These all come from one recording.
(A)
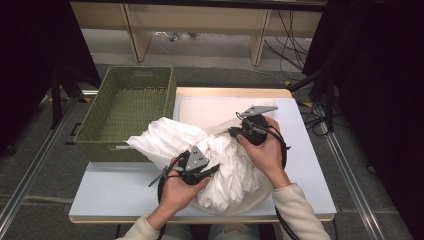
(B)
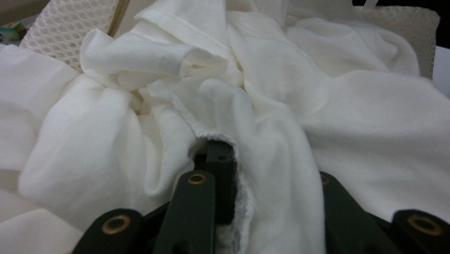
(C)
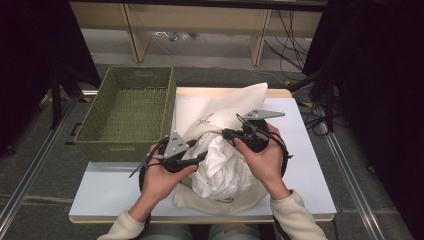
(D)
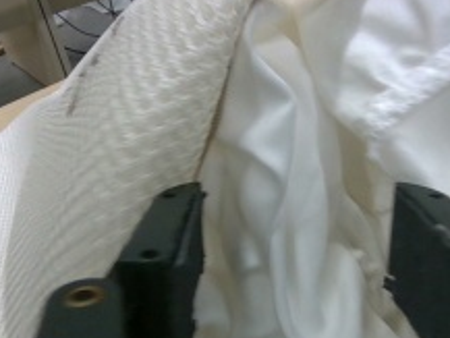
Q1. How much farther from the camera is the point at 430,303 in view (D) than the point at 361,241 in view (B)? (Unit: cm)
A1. 2.9

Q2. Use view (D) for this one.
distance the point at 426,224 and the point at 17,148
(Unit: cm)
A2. 39.5

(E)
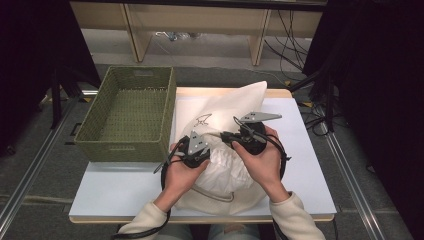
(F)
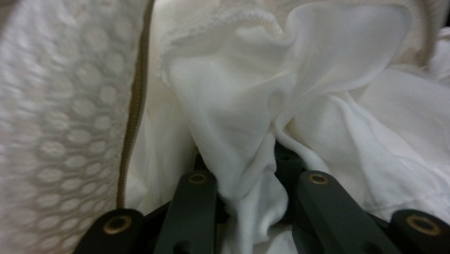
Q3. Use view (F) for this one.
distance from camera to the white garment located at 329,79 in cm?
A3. 9.3

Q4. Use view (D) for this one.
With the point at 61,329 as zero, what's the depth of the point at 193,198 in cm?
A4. 3.8

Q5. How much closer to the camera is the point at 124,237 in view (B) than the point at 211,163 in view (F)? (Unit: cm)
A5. 2.3

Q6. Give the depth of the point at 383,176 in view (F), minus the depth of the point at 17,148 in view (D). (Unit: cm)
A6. -31.8

